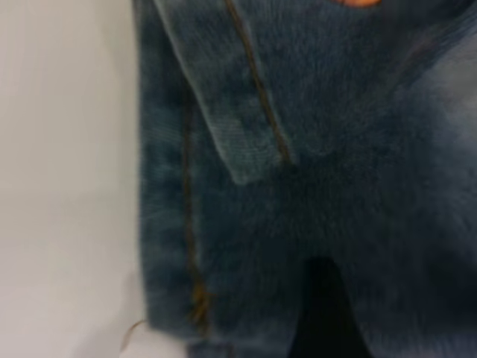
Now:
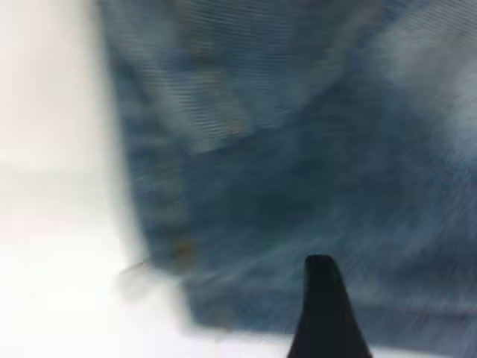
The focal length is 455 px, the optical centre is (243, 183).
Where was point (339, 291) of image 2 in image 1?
on the gripper
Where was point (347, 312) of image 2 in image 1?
on the gripper
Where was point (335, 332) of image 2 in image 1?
on the gripper
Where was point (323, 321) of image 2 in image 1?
on the gripper
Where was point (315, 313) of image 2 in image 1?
on the gripper
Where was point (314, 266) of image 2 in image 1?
on the gripper
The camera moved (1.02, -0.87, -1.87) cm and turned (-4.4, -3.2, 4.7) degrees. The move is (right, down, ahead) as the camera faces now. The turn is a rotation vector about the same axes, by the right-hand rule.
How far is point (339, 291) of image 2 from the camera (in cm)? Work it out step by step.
Match in image 1: it moves with the camera, so can't triangulate
Estimated depth ≈ 10.5 cm
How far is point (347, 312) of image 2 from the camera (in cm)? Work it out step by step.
Match in image 1: it moves with the camera, so can't triangulate
Estimated depth ≈ 9.7 cm
